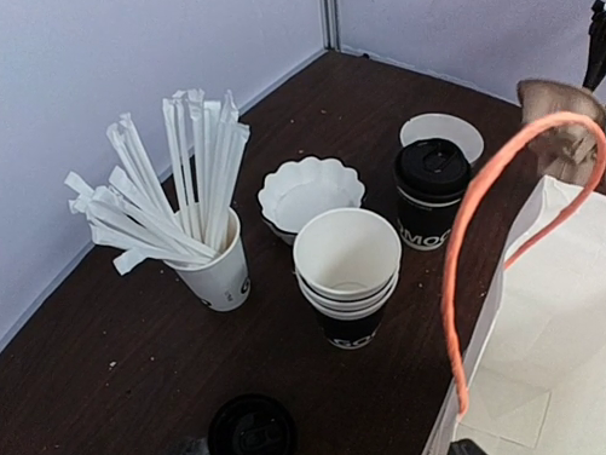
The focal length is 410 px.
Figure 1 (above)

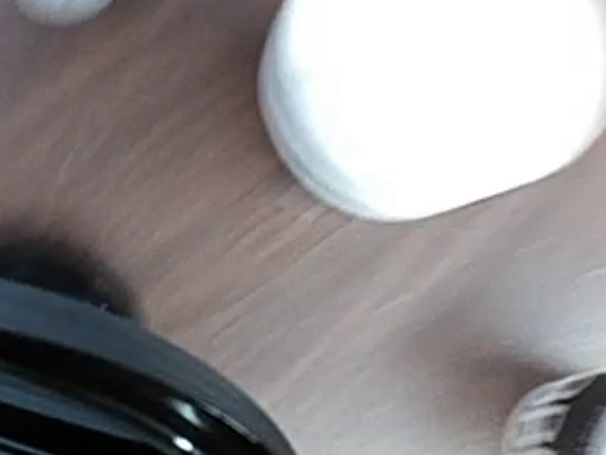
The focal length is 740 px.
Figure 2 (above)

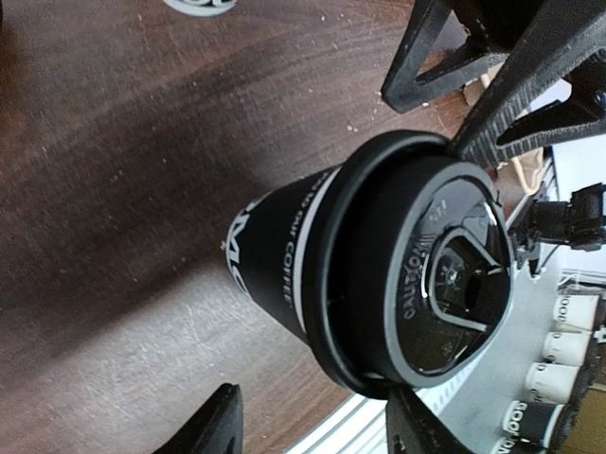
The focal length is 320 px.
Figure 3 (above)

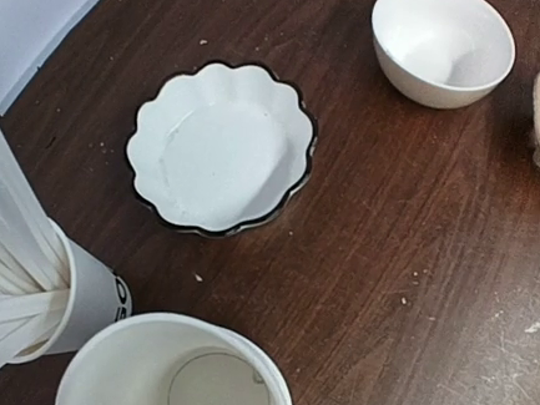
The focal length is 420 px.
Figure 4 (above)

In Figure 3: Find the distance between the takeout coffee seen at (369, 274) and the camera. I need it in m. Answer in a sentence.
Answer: The takeout coffee seen at (369, 274) sits about 0.074 m away.
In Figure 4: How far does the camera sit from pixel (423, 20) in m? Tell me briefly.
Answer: Close to 0.331 m.
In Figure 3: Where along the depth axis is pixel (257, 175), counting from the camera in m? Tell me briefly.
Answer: Approximately 0.182 m.
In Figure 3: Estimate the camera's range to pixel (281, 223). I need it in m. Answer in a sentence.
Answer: I'd say 0.105 m.
